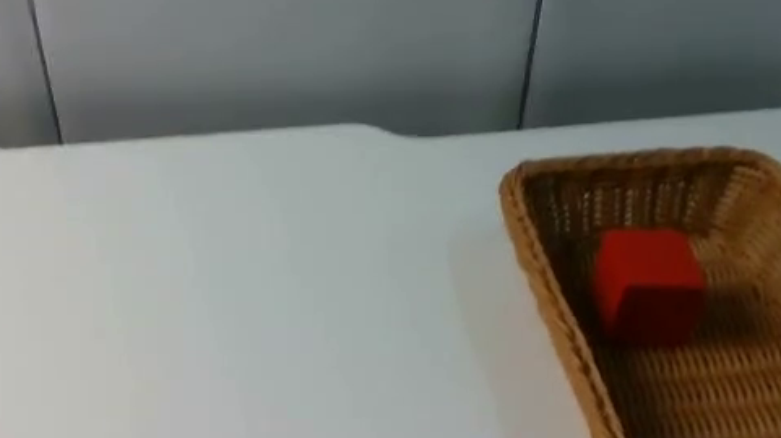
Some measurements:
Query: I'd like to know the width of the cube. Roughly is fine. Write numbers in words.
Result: six centimetres
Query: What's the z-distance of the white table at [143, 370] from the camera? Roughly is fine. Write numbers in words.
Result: sixty-one centimetres
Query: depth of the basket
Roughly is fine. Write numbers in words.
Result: fifty-nine centimetres
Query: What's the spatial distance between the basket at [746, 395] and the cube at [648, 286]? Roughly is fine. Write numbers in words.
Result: nine centimetres
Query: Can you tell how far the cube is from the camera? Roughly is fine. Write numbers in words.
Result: fifty-eight centimetres
